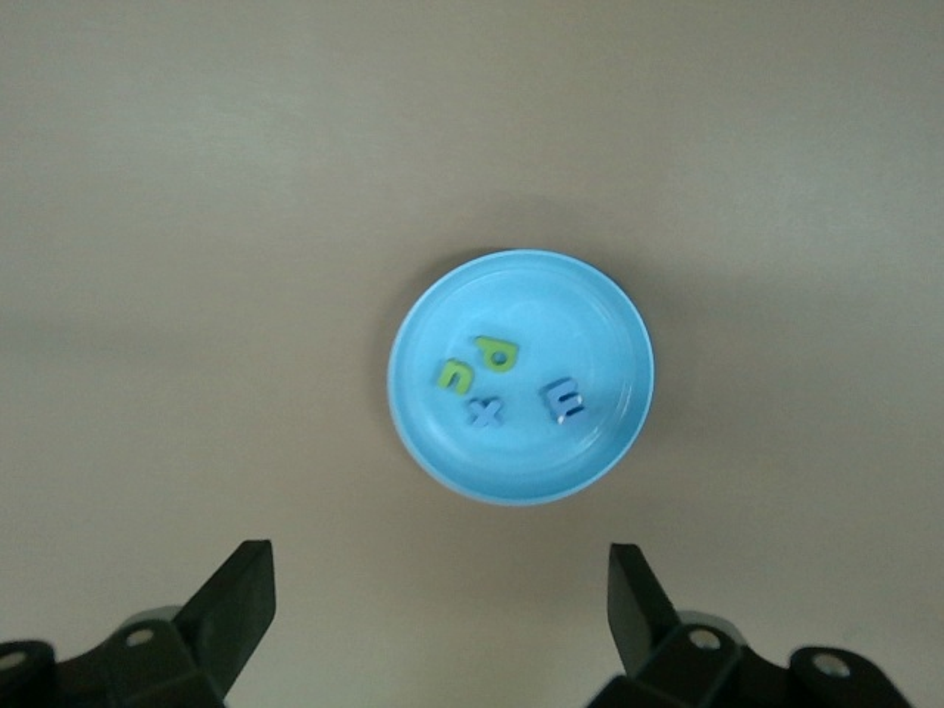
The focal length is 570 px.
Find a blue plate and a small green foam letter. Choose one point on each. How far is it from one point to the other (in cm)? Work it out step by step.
Blue plate: at (519, 375), depth ≈ 45.3 cm
Small green foam letter: at (499, 353), depth ≈ 44.5 cm
Difference across the image ≈ 2.4 cm
Depth difference = 45.3 − 44.5 = 0.8 cm
Distance = √(difference across the image² + depth difference²) = √(2.4² + 0.8²) = 2.5 cm
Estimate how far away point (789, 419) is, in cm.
47.9
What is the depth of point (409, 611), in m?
0.512
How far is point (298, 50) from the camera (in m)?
0.390
